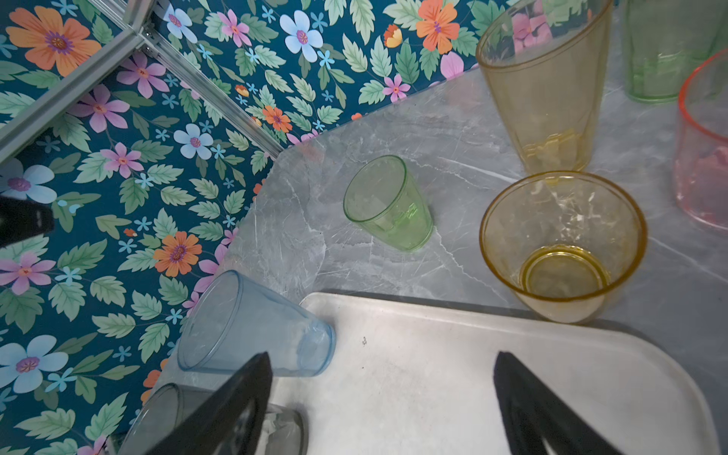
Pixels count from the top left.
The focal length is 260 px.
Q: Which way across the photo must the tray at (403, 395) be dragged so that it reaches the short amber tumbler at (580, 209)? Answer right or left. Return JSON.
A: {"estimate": "right"}
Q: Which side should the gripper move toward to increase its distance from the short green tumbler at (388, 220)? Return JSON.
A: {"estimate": "left"}
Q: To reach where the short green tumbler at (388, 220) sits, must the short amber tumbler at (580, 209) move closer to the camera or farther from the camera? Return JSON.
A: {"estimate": "farther"}
